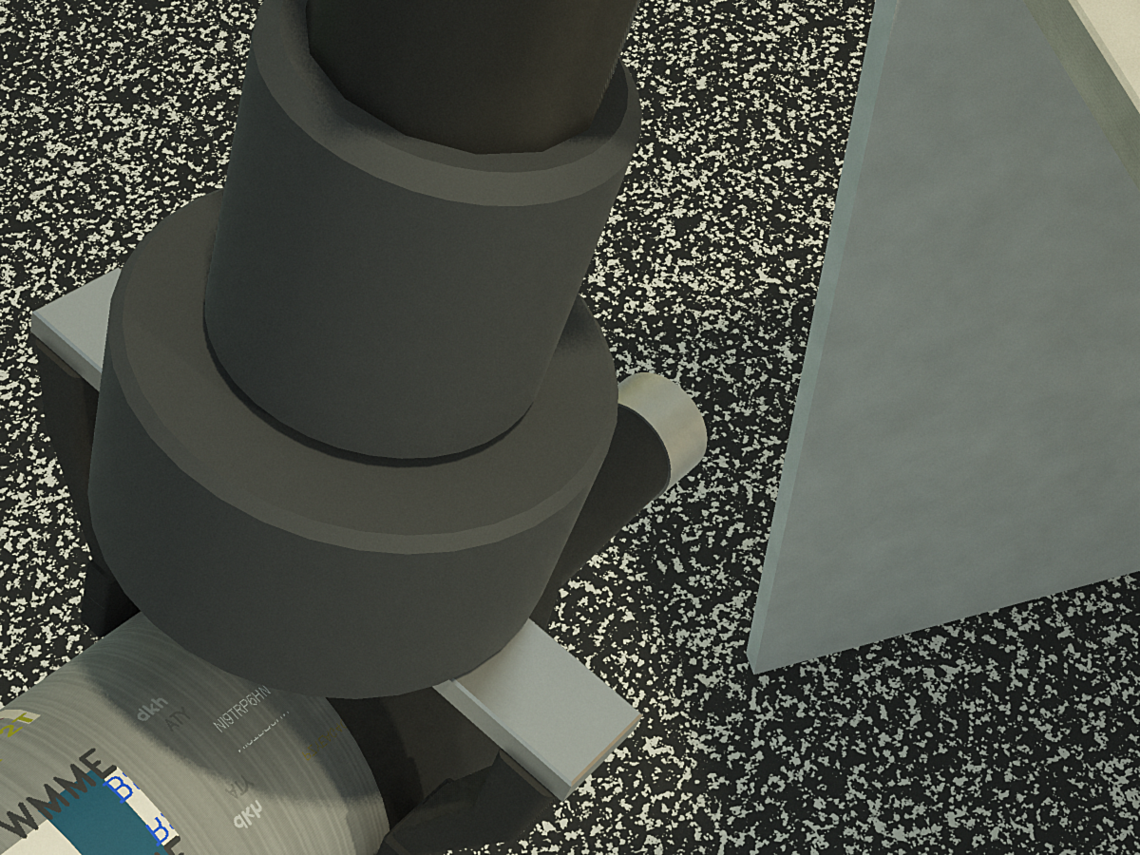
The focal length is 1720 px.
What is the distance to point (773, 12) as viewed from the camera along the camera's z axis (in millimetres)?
1858

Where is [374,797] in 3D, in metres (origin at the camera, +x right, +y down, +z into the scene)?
(-0.038, 0.072, 0.336)

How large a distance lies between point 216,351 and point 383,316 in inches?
1.47

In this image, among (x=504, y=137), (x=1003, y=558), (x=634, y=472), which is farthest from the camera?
(x=1003, y=558)

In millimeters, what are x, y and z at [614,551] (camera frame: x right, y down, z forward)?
(39, 108, 1500)

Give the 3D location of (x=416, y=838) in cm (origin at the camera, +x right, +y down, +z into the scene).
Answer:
(-2.9, 7.7, 32.0)

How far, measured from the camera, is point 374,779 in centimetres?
33.6

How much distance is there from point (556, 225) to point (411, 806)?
0.529ft

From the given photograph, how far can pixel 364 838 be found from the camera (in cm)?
33.6

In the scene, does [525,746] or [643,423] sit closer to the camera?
[525,746]

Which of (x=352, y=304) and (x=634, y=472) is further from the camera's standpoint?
(x=634, y=472)

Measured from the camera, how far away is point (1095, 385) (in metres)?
1.181

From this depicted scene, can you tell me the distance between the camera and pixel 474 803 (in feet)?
0.995

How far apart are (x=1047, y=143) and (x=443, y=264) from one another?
77.2 centimetres

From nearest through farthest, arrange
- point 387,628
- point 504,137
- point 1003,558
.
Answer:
point 504,137 < point 387,628 < point 1003,558

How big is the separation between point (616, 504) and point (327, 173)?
0.217 meters

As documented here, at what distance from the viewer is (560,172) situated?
22.1 centimetres

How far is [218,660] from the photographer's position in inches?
10.66

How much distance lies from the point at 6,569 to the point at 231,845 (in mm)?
1255

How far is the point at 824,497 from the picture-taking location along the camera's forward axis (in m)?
1.204

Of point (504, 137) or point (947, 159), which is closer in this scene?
point (504, 137)

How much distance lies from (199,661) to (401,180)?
0.481 feet

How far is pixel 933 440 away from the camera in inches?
46.46
